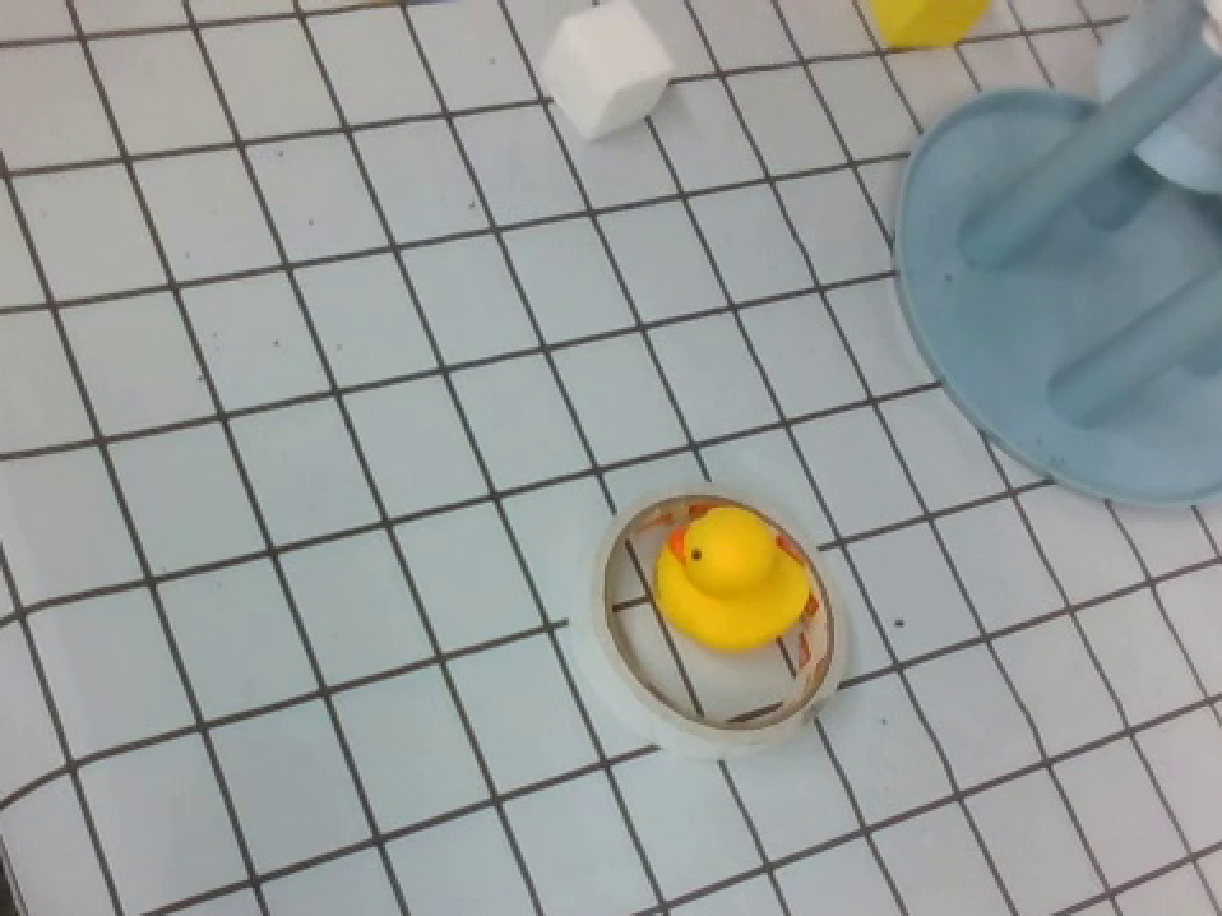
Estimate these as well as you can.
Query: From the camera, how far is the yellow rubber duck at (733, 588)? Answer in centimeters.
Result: approx. 47.9 cm
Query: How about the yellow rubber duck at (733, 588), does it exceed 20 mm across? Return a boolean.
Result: true
